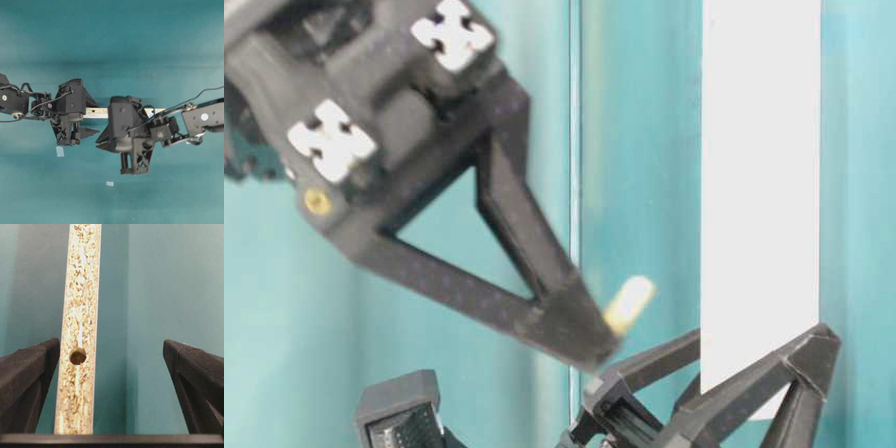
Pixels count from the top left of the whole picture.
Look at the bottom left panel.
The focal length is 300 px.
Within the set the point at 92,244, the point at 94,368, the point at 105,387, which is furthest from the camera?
the point at 105,387

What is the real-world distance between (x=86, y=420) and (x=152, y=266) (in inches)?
4.47

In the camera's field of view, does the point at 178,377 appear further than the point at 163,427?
No

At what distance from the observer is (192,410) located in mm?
124

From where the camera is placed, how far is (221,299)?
0.623ft

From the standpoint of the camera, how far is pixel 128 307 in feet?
0.605

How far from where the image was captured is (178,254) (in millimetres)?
195

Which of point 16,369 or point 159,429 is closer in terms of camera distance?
point 16,369

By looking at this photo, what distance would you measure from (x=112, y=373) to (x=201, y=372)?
80 millimetres

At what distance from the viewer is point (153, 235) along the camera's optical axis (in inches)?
7.74

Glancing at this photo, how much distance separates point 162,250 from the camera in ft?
0.639

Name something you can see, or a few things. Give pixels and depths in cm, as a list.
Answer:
- wooden board [82, 294]: 13.0 cm

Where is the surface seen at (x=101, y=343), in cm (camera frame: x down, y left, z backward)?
(0.5, 0.6, -17.8)

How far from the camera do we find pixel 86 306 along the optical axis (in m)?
0.129

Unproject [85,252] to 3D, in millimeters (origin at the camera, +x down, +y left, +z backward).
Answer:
(-42, 14, -150)

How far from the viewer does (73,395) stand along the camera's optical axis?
0.119 metres

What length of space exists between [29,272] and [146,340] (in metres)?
0.084
